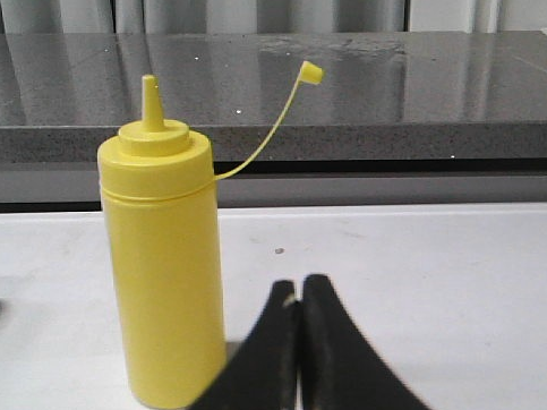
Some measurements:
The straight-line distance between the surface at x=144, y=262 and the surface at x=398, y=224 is 0.328m.
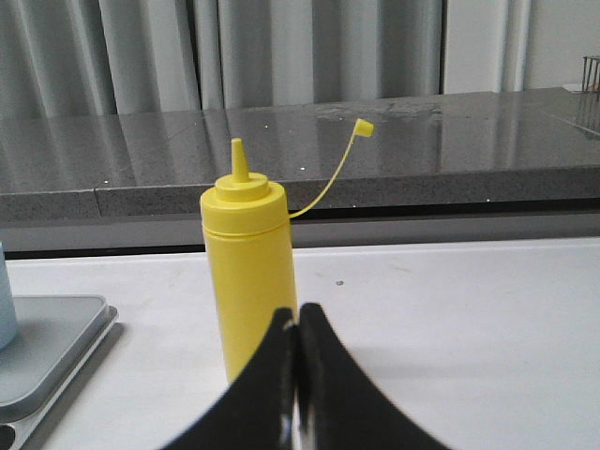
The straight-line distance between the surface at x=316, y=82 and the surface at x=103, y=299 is 0.842m.
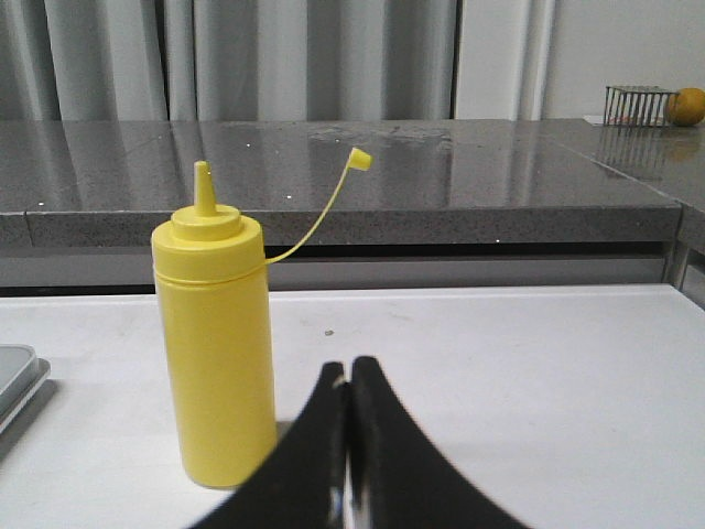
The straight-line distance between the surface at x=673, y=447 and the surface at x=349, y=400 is 0.379m.
